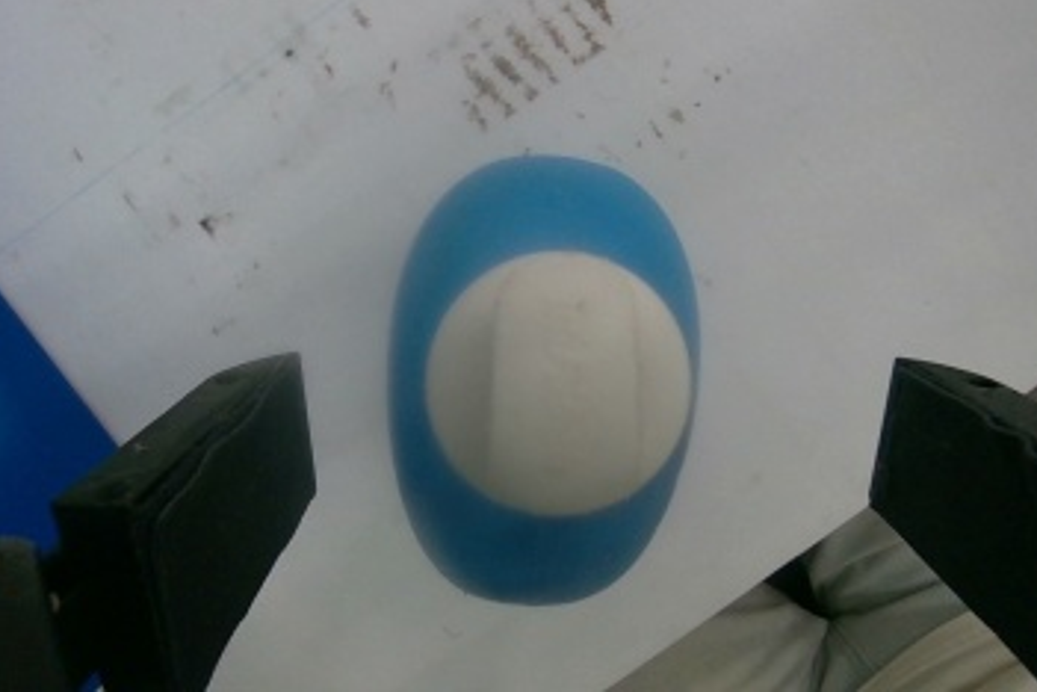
Quick check: width of the white cap @ <559, 382> (inches)? -> The white cap @ <559, 382> has a width of 1.3 inches.
